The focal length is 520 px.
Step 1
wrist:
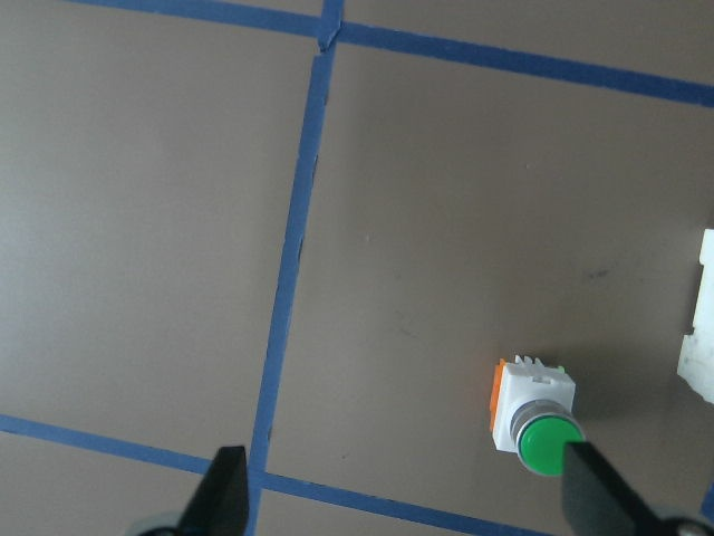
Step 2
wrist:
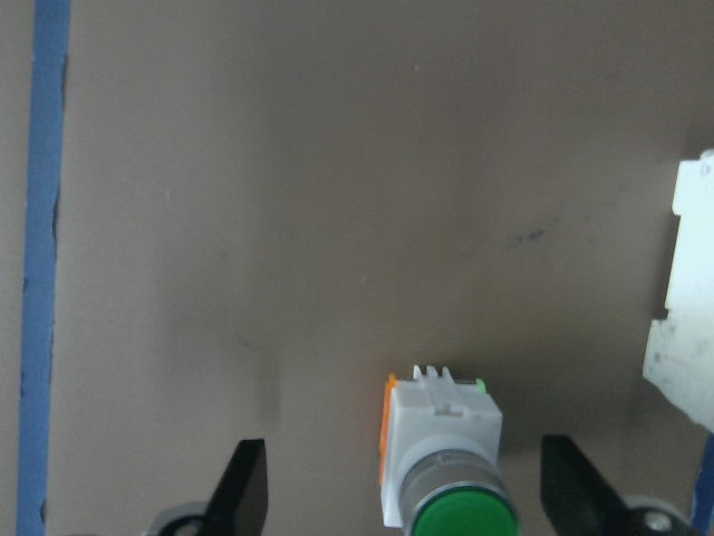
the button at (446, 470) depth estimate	12.7 centimetres
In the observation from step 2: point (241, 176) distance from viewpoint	16.2 centimetres
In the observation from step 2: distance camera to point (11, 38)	15.1 centimetres
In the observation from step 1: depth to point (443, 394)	27.0 centimetres
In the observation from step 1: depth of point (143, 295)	27.8 centimetres
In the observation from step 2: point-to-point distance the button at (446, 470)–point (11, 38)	17.3 centimetres
